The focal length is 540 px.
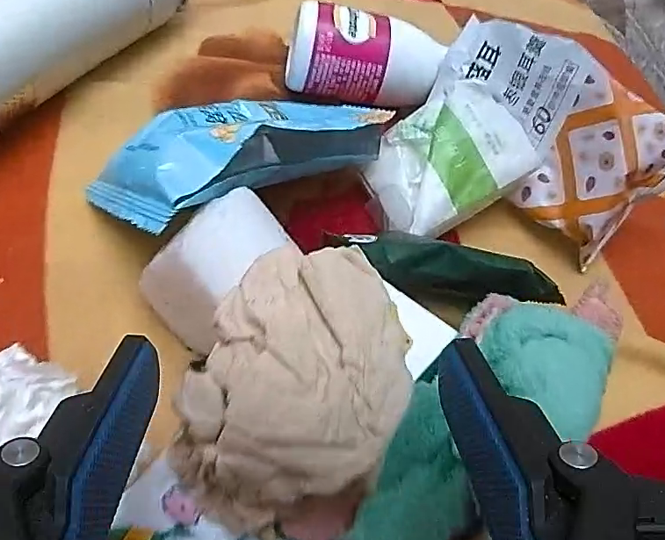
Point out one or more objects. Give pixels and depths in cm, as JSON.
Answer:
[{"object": "white bottle", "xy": [43, 32], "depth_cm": 20.0}, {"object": "blue snack bag", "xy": [219, 154], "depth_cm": 16.2}, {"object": "crumpled beige paper ball", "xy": [307, 321], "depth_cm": 11.3}, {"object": "green plush cloth", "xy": [535, 374], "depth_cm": 14.4}, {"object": "pink-capped bottle", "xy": [359, 54], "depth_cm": 24.8}]

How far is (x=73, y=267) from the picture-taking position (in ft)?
0.643

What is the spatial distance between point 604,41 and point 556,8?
0.182 ft

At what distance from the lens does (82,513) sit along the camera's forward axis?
0.227 feet

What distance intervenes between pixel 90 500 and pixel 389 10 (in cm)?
36.3

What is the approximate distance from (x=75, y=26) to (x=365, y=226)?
16.4 cm

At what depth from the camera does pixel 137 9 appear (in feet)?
0.794

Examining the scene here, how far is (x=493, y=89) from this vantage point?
239 mm

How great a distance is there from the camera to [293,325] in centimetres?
11.2

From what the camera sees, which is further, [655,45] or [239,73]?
[655,45]

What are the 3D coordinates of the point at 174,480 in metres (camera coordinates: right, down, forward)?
(-0.039, 0.055, 0.127)

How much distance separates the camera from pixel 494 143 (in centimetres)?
22.8

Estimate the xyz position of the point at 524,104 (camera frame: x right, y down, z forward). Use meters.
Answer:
(0.095, -0.079, 0.243)

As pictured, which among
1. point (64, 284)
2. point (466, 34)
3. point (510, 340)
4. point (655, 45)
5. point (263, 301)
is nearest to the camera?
point (263, 301)

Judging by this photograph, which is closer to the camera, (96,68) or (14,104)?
(14,104)

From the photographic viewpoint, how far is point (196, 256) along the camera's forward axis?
0.140 metres

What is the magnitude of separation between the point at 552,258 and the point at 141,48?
0.248 meters

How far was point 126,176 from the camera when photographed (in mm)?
176
